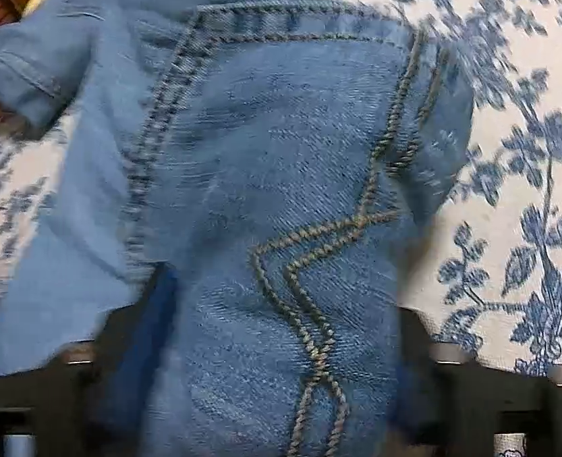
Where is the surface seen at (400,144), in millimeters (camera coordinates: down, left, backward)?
(-21, -31, -105)

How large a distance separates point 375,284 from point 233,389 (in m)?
0.038

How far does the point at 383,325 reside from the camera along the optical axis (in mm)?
90

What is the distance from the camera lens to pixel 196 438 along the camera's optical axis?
78 mm

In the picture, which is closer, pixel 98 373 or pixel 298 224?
pixel 98 373

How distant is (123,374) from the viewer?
77mm

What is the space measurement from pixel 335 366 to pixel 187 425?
33mm

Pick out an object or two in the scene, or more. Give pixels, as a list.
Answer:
- back pocket [301,140]

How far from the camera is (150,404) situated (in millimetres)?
83

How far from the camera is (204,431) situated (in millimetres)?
78

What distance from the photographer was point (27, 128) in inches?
11.73

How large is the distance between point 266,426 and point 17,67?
1.005 feet

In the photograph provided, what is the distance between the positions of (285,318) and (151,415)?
0.118 feet

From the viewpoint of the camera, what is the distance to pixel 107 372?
7.5 cm

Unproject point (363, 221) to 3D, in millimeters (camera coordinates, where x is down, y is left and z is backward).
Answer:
(-1, -19, -97)

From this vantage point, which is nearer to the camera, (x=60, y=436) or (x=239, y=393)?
(x=60, y=436)

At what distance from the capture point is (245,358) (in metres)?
0.085

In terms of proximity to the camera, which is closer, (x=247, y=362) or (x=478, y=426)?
(x=478, y=426)
